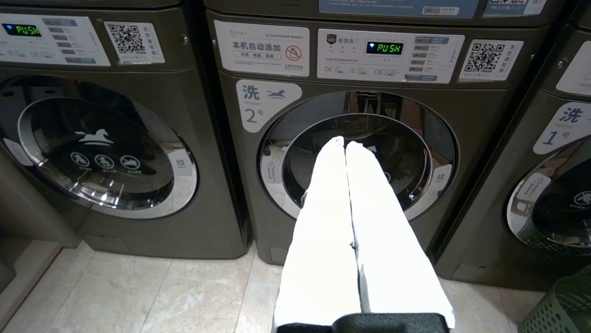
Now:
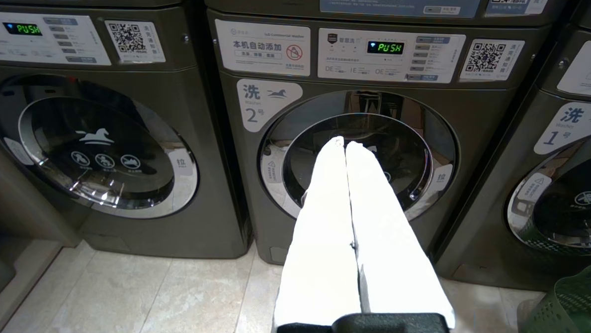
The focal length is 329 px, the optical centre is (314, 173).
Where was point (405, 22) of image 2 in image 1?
[404, 22]
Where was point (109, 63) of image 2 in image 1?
[108, 64]
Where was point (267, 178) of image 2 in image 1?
[267, 179]
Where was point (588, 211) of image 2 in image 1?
[587, 211]
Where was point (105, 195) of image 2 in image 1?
[104, 196]
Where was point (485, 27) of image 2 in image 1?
[484, 27]
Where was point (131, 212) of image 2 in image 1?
[131, 212]
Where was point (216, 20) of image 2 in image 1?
[215, 21]
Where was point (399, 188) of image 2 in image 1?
[399, 188]
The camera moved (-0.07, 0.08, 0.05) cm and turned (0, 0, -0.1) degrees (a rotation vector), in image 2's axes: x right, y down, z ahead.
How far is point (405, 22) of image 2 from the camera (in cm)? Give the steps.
Same point in image 1: (404, 22)
Lens distortion: small
Without the rotation = (404, 22) rotated by (0, 0, 0.1) degrees = (404, 22)
Parallax in x = 404 - 405 = -1 px, too small to triangulate
Depth ≈ 59.3 cm
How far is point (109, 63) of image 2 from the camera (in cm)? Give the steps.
Same point in image 1: (108, 64)
Lens distortion: small
Without the rotation = (108, 64) rotated by (0, 0, 0.1) degrees = (108, 64)
Parallax in x = 108 - 109 = -1 px, too small to triangulate
Depth ≈ 70.2 cm
